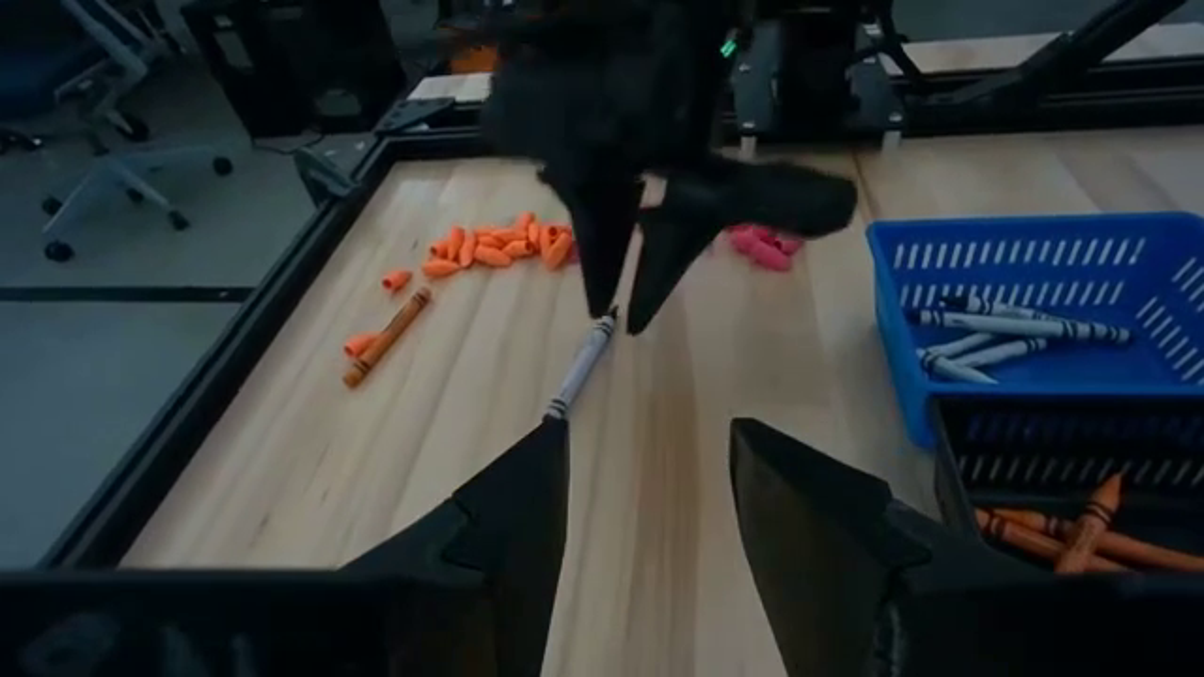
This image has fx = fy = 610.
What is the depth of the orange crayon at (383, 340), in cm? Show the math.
Actual size: about 8.0 cm
Edge pixels: (346, 384), (428, 290)
Size in pixels = sqrt((428 - 346)^2 + (384 - 290)^2) = 125 px
Depth = focal length * actual size / size in pixels = 610 * 8.0 / 125 = 39.0 cm
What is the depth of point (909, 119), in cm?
45.6
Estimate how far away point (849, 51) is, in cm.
44.4
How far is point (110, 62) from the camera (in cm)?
198.1
